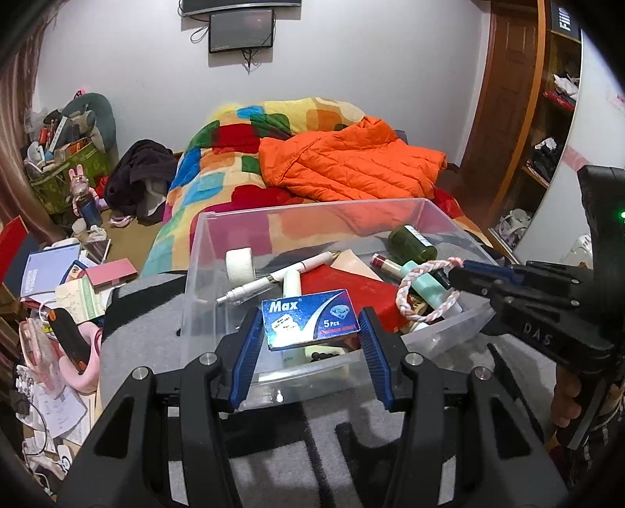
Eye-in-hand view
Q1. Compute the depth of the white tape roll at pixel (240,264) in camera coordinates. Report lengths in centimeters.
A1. approximately 21.4cm

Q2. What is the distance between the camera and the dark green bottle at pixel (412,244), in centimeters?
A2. approximately 25.2cm

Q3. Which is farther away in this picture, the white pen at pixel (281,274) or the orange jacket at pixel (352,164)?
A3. the orange jacket

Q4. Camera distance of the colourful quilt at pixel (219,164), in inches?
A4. approximately 24.8in

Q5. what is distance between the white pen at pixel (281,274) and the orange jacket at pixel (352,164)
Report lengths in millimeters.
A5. approximately 405mm

